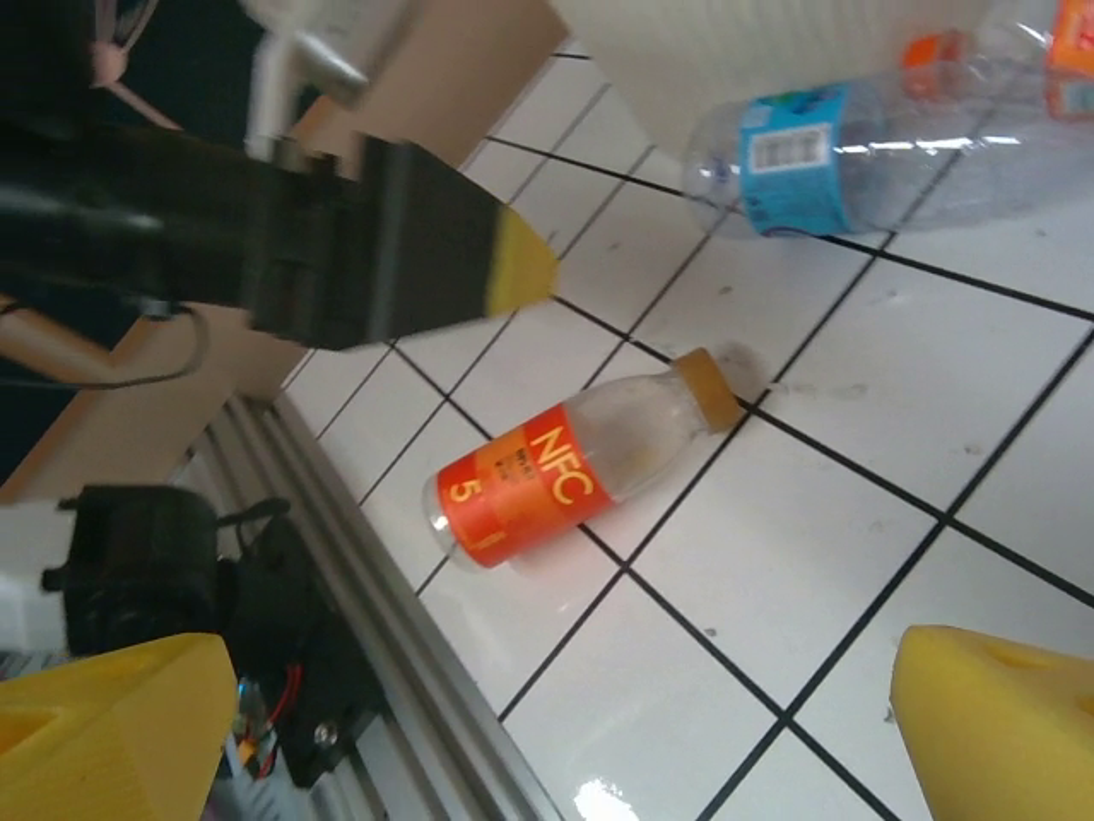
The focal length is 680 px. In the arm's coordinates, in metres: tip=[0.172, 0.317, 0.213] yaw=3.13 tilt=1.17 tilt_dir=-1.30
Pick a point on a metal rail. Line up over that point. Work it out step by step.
Metal rail: at (368, 548)
Spot straight below the gripper: (891, 803)
Error right in the picture ≈ -0.276 m
Error up in the picture ≈ 0.167 m
Picture right, in the arm's axes = (cos(yaw), sin(yaw)) = (cos(3.13), sin(3.13)) = (-1.000, 0.012)
Picture up, in the arm's axes = (-sin(yaw), cos(yaw)) = (-0.012, -1.000)
Move = error right × picture right + error up × picture up = -0.276 × (-1.000, 0.012) + 0.167 × (-0.012, -1.000) = (0.274, -0.170) m
Target = tip + move = (0.172, 0.317) + (0.274, -0.170) = (0.446, 0.147) m
Length of the move = √(0.274² + (-0.170)²) = 0.322 m
Lined up before moving (within 0.02 m)? 0.322 ≥ 0.02, so no
